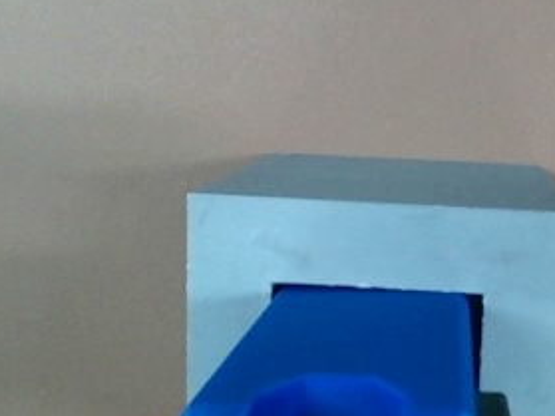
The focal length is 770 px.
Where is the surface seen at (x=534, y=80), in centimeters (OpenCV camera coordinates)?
(8.2, -4.1, 23.6)

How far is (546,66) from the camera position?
0.769 feet

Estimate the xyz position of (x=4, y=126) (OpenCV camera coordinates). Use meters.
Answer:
(-0.090, -0.028, 0.275)

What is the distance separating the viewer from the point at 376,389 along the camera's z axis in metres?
0.123

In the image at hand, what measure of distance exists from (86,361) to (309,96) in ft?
0.400

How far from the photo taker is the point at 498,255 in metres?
0.173

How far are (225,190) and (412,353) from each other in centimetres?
7.0

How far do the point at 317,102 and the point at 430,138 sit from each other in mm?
39

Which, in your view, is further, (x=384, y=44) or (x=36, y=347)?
(x=36, y=347)

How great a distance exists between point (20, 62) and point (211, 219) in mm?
122

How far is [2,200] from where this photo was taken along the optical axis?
0.920 feet

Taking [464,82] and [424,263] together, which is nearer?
[424,263]

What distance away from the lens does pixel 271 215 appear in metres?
0.182

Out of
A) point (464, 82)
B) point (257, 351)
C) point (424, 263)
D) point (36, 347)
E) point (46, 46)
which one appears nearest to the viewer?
point (257, 351)

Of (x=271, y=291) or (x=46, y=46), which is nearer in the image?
(x=271, y=291)

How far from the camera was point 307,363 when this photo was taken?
0.438 feet

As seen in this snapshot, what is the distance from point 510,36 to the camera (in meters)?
0.235

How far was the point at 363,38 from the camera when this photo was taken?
24.5cm

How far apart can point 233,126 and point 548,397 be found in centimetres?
13.4

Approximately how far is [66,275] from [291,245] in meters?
0.125

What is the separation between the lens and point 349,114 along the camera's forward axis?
0.822 ft

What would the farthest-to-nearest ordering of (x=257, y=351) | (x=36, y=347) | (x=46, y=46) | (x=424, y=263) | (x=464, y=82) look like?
(x=36, y=347), (x=46, y=46), (x=464, y=82), (x=424, y=263), (x=257, y=351)

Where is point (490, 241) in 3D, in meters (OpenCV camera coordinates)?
(0.049, 0.008, 0.173)
